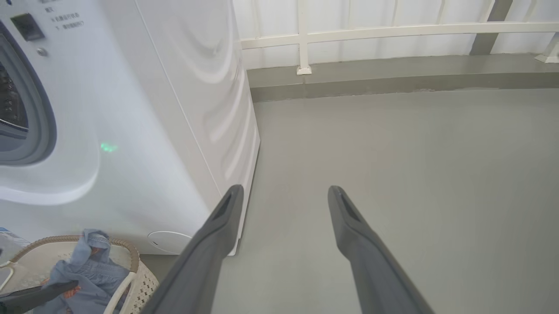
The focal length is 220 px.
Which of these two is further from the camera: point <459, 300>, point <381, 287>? Point <459, 300>.
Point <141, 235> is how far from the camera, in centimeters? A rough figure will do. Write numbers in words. Forty-two centimetres.
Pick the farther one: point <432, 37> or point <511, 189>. Point <432, 37>.
